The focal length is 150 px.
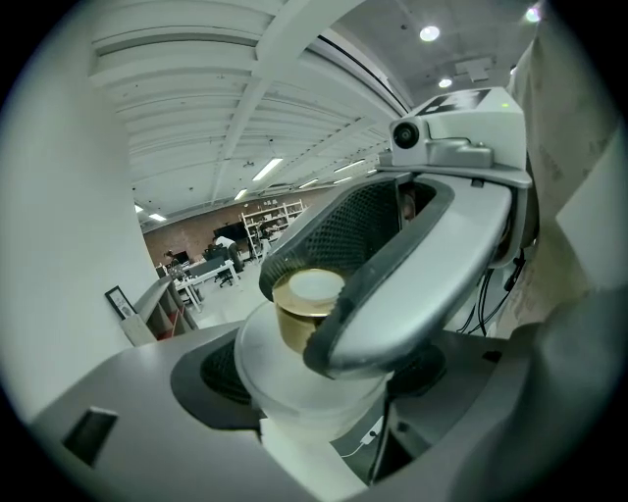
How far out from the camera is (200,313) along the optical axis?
109.83 inches

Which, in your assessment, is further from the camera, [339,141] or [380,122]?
[339,141]

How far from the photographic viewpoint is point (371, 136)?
118.81 inches

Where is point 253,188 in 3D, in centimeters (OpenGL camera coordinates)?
(-179.3, 188.5, -416.8)

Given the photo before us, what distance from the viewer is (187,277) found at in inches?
108.52

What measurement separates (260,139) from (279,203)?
2777mm

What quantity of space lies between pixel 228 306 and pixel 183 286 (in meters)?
1.083

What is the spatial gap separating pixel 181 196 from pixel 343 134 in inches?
166.71

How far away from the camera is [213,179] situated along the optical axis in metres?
3.033

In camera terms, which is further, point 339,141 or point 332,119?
point 339,141

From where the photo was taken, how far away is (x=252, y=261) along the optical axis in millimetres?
5673

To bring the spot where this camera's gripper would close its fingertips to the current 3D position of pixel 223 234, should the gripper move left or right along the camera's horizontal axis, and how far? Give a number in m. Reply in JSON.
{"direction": "left", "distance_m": 3.008}

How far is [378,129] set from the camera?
8.728 ft

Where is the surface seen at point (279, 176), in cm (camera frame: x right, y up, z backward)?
(-100.0, 221.7, -414.9)

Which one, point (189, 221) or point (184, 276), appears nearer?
point (184, 276)

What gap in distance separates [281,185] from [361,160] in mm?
2718

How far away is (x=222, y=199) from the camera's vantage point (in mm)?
4365

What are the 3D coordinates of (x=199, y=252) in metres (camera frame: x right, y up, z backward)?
(-3.801, -0.080, -4.301)

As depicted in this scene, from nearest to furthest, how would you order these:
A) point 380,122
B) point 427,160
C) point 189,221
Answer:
1. point 427,160
2. point 380,122
3. point 189,221

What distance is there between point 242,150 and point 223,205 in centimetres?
264.2

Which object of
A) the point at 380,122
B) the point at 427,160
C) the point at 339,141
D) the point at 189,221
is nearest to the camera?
the point at 427,160

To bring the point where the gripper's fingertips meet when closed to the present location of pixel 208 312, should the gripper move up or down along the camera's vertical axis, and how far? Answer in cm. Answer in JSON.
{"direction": "down", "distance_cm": 135.7}

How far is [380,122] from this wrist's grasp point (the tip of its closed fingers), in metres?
2.984

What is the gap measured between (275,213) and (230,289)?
282.2 cm

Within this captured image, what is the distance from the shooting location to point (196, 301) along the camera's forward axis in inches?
123.48

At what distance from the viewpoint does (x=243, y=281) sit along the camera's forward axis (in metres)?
4.066

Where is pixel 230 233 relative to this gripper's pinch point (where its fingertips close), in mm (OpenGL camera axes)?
(-2794, 608, -4522)
